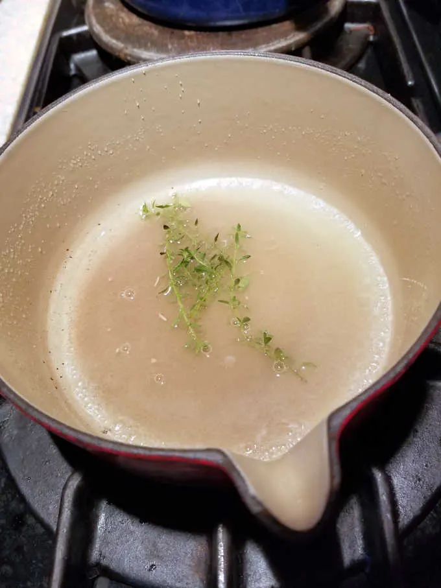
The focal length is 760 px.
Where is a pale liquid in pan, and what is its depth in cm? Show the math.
Pixel: (233, 376)
Edge pixels: (51, 355), (388, 293)
Apparent size = sqrt((388 - 51)**2 + (355 - 293)**2) = 343 px
Real size ~ 13.4 cm
Depth = focal length * real size / apparent size = 760 * 13.4 / 343 = 29.7 cm
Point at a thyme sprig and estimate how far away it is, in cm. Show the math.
Pixel: (209, 280)
Edge pixels: (154, 201), (303, 380)
Apparent size = sqrt((303 - 154)**2 + (380 - 201)**2) = 233 px
Real size ~ 9.5 cm
Depth = focal length * real size / apparent size = 760 * 9.5 / 233 = 31.0 cm
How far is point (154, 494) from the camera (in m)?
0.25
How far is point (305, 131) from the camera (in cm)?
31.1
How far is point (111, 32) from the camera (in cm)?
33.1
